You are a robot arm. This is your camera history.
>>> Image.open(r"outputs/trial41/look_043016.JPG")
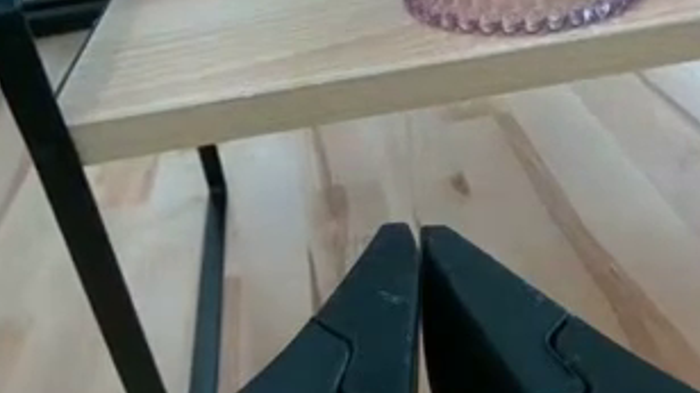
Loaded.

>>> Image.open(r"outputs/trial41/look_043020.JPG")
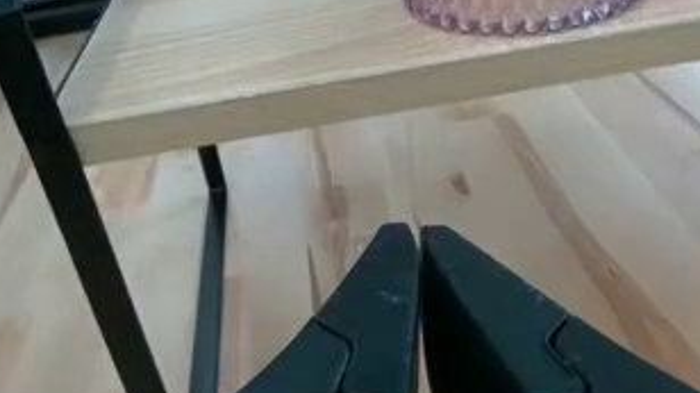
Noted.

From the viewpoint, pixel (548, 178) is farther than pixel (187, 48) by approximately 179 millimeters.
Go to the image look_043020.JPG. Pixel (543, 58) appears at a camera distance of 181 millimeters.
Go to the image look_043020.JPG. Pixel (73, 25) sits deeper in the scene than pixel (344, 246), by 324 millimeters.
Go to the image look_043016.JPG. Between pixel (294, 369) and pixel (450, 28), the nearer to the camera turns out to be pixel (294, 369).
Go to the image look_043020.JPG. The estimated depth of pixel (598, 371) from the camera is 67 millimeters.
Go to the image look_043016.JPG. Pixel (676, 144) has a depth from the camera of 398 millimeters.
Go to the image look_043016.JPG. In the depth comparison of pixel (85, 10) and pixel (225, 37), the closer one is pixel (225, 37).
